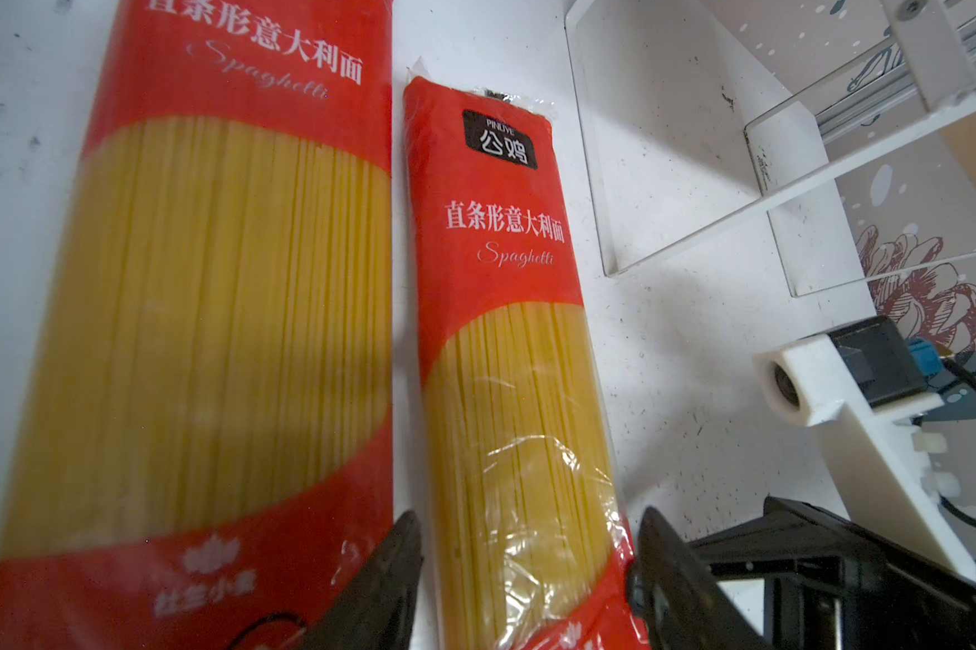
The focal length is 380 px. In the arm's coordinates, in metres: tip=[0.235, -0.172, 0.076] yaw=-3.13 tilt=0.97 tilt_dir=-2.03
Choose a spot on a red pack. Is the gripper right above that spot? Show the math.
Red pack: at (532, 537)
Where the gripper would land: (445, 509)
Offset right in the image ≈ 0.031 m
Offset up in the image ≈ -0.009 m
Image right, in the arm's axes = (cos(yaw), sin(yaw)) = (cos(-3.13), sin(-3.13)) = (-1.000, -0.012)
Image up, in the arm's axes = (-sin(yaw), cos(yaw)) = (0.012, -1.000)
Move = offset right × image right + offset up × image up = 0.031 × (-1.000, -0.012) + (-0.009) × (0.012, -1.000) = (-0.031, 0.009) m
Goal = tip + move = (0.235, -0.172) + (-0.031, 0.009) = (0.204, -0.163) m
Distance to move = √((-0.031)² + 0.009²) = 0.032 m
Lined up (within 0.02 m)? 0.032 ≥ 0.02, so no
